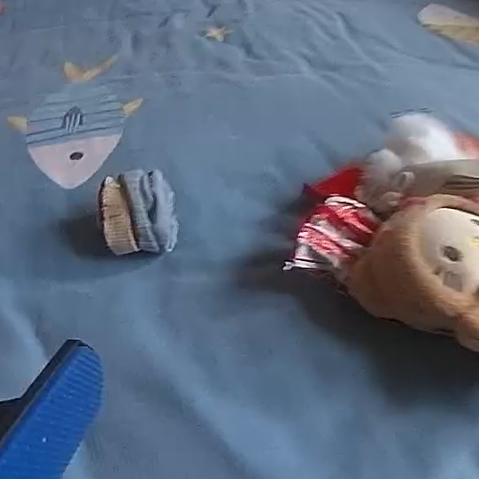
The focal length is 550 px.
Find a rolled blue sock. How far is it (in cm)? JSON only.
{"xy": [138, 213], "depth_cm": 31.0}
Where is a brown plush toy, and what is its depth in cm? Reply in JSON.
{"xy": [475, 280], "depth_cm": 26.5}
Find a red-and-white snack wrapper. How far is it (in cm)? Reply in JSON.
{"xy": [333, 231], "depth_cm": 32.3}
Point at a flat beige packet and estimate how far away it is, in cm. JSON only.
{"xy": [457, 178], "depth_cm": 33.1}
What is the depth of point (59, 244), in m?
0.321
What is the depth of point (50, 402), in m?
0.087
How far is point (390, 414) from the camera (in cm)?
25.5
